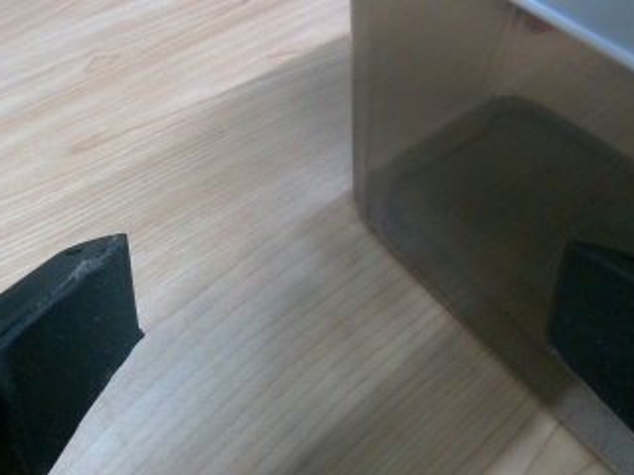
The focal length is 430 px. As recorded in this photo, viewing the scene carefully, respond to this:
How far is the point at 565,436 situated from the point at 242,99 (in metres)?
0.201

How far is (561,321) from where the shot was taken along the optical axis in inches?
3.42

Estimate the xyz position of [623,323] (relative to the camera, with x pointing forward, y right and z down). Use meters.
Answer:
(0.075, 0.052, 0.015)

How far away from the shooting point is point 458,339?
6.19 inches

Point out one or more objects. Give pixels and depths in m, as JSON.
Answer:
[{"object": "smoky translucent box wall", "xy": [498, 149], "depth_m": 0.094}]

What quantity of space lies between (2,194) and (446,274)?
196 millimetres

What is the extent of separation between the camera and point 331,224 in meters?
0.183

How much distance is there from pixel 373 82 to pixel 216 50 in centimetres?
15.9

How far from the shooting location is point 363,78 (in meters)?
0.126

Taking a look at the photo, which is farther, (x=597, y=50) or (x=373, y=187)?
(x=373, y=187)

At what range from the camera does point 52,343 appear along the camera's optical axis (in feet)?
0.211

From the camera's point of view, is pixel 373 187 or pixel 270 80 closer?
pixel 373 187

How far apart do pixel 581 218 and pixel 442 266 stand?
0.068 meters

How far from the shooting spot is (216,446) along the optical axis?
0.452 ft

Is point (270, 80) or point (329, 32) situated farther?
point (329, 32)

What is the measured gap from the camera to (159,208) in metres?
0.188

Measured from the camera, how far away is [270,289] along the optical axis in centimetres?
16.5

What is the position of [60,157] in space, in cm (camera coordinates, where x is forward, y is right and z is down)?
(20.3, -12.4, -3.9)
